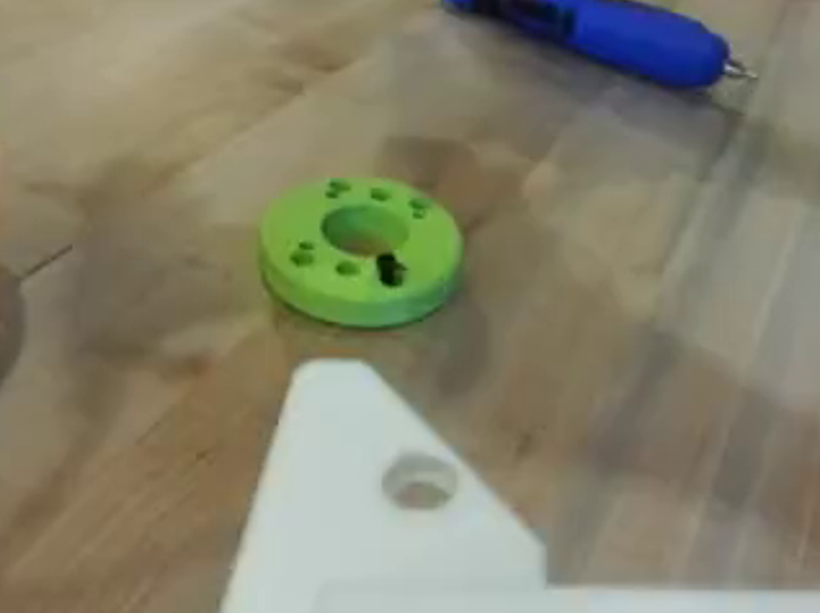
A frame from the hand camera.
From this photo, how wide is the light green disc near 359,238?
The physical width of the light green disc near 359,238 comes out to 87 millimeters.
